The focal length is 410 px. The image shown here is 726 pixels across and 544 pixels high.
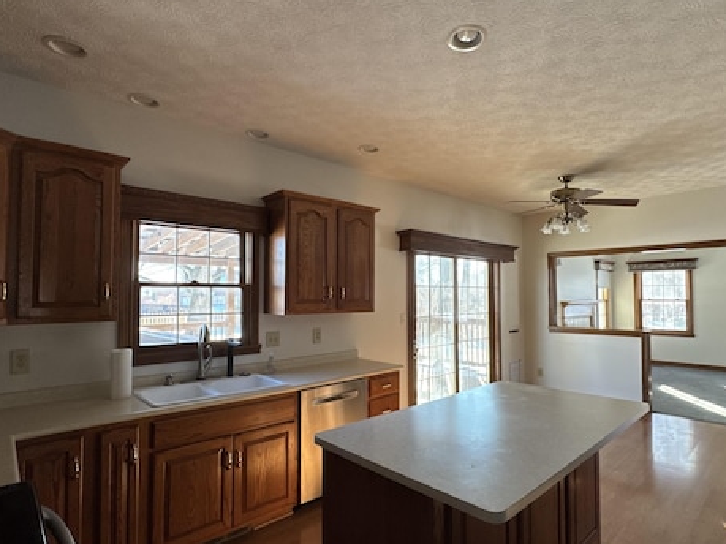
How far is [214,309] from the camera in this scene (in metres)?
3.07

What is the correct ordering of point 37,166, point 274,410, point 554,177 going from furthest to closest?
point 554,177, point 274,410, point 37,166

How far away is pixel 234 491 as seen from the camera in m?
2.46

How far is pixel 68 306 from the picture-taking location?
88.9 inches

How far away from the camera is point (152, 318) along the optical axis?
2808 millimetres

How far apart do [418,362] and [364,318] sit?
3.01ft

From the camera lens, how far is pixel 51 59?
223 centimetres

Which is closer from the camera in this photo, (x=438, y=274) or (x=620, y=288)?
(x=438, y=274)

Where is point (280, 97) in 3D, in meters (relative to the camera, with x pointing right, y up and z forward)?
(-0.47, 1.02, 2.51)

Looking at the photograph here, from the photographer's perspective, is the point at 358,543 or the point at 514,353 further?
the point at 514,353

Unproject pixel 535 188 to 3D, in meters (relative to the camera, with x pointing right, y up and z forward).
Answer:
(1.91, 0.91, 4.41)

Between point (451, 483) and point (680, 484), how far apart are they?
292cm

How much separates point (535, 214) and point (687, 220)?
1.78 meters

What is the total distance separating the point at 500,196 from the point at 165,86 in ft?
11.7

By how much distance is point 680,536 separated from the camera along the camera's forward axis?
2.32m

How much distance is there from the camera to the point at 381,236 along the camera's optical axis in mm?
4043

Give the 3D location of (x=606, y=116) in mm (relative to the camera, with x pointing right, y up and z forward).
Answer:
(1603, 1017, 2608)

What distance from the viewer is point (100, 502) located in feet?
6.83

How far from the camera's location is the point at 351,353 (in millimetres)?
3735

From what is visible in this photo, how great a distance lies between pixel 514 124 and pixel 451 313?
8.18 feet

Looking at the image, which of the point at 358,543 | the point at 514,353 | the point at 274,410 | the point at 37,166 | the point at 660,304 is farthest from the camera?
the point at 660,304

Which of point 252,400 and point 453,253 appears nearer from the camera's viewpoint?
point 252,400

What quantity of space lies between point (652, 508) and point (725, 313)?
22.0 ft
